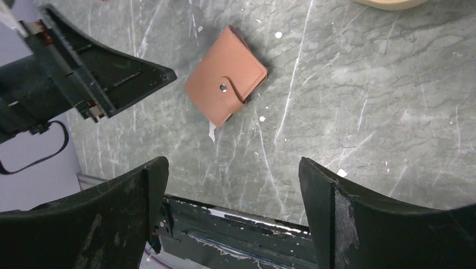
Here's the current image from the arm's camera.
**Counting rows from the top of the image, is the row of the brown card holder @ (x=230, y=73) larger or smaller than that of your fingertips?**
smaller

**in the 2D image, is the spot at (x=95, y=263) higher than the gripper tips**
no

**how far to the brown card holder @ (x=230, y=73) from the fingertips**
around 15.6 cm

